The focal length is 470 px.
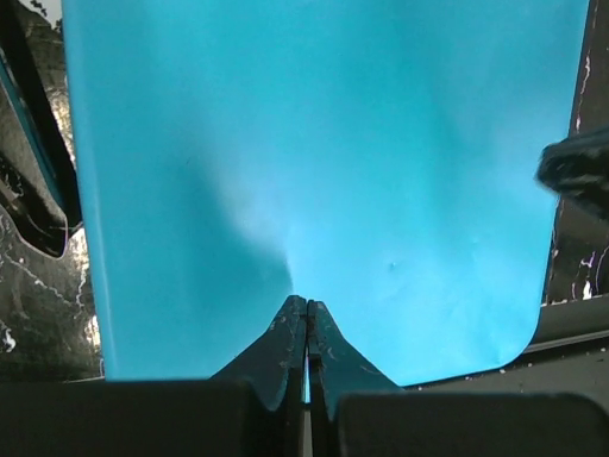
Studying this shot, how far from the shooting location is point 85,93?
0.464ft

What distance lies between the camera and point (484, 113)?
178mm

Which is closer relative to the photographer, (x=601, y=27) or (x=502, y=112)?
(x=502, y=112)

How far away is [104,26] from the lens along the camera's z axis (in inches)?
5.48

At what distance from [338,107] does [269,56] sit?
0.029 meters

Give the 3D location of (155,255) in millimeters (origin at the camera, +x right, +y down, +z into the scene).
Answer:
(-50, 9, 155)

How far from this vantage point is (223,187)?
0.158 metres

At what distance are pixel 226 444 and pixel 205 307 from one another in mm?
136

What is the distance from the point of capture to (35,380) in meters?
0.228

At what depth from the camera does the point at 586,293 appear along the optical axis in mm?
306

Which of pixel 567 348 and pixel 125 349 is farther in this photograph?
pixel 567 348

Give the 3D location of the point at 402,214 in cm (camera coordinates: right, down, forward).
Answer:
(3.8, -0.5, 17.8)

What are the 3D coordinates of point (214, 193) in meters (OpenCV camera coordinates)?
(-0.030, -0.012, 0.157)

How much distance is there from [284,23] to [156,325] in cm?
11.0

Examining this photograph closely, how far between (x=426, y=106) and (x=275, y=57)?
0.191ft

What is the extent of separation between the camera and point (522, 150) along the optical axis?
18.5 cm

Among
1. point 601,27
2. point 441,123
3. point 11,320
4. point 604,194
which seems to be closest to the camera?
point 604,194

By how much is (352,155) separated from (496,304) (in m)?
0.092

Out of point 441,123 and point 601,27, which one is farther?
point 601,27

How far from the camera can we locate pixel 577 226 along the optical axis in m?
0.288

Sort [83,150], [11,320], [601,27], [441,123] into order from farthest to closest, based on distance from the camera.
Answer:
[601,27]
[11,320]
[441,123]
[83,150]

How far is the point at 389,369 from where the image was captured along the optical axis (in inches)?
7.41

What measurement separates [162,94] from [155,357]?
88mm
